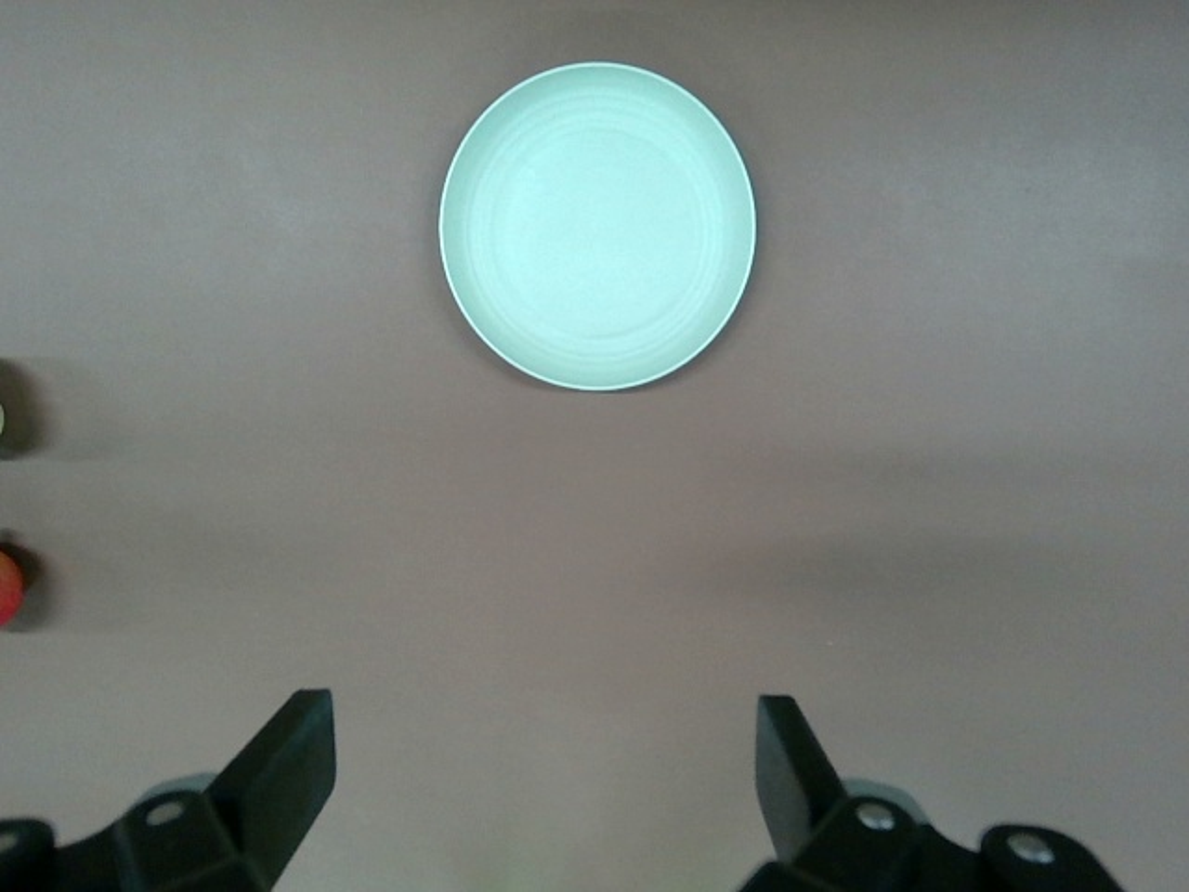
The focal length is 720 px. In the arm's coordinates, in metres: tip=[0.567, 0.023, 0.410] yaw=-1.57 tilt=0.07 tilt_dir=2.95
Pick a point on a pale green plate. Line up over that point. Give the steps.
Pale green plate: pixel (597, 223)
Spot straight below the gripper: (586, 431)
Error right in the picture ~ 0.010 m
Error up in the picture ~ 0.156 m
Picture right, in the arm's axes = (cos(yaw), sin(yaw)) = (cos(-1.57), sin(-1.57)) = (0.001, -1.000)
Picture up, in the arm's axes = (-sin(yaw), cos(yaw)) = (1.000, 0.001)
Move = error right * picture right + error up * picture up = 0.010 * (0.001, -1.000) + 0.156 * (1.000, 0.001) = (0.156, -0.010) m
New position = tip + move = (0.567, 0.023) + (0.156, -0.010) = (0.723, 0.013) m
Length of the move = sqrt(0.156**2 + (-0.010)**2) = 0.156 m
Lined up to begin with (within 0.02 m)? 0.156 >= 0.02, so no
